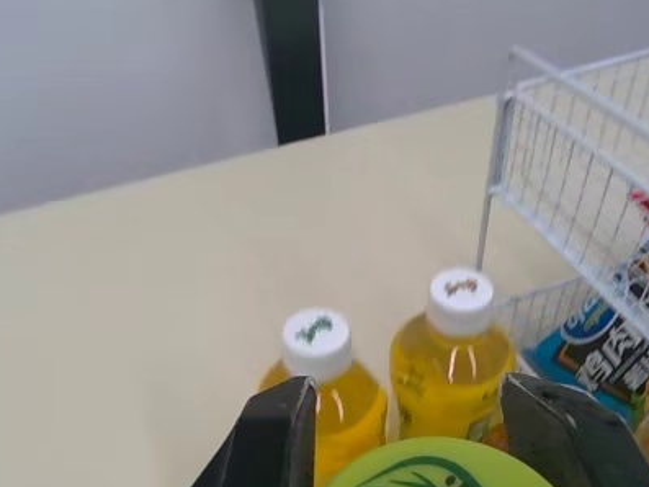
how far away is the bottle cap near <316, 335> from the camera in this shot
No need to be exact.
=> The z-distance from the camera to the bottle cap near <316, 335> is 27 centimeters.
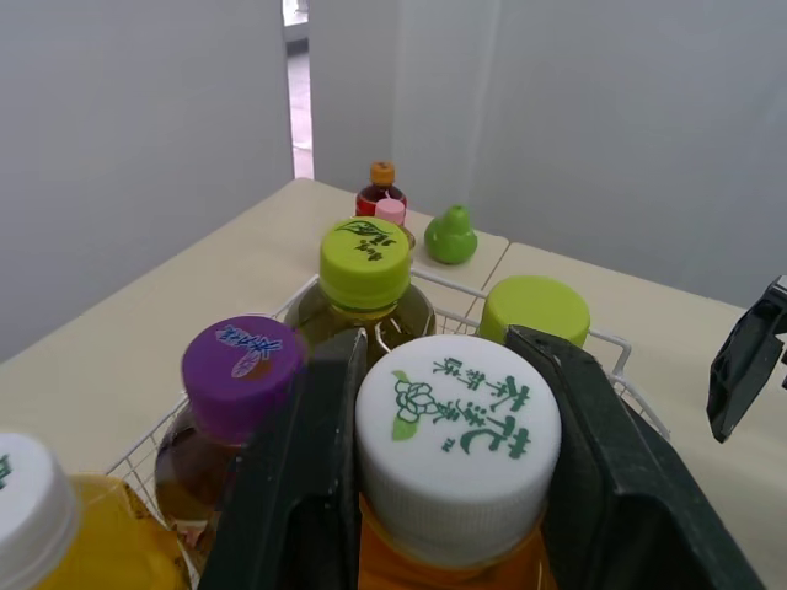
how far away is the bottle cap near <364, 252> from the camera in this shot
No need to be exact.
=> The z-distance from the camera to the bottle cap near <364, 252> is 17 centimeters.
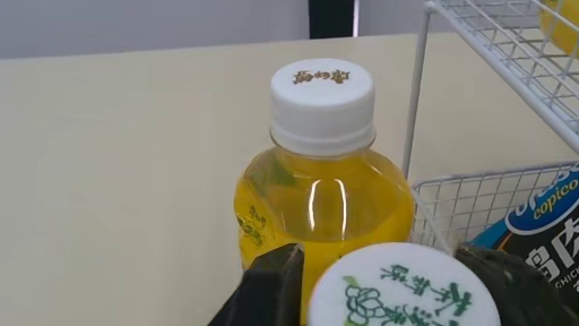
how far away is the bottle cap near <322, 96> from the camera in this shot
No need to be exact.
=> The z-distance from the camera to the bottle cap near <322, 96> is 12 centimeters.
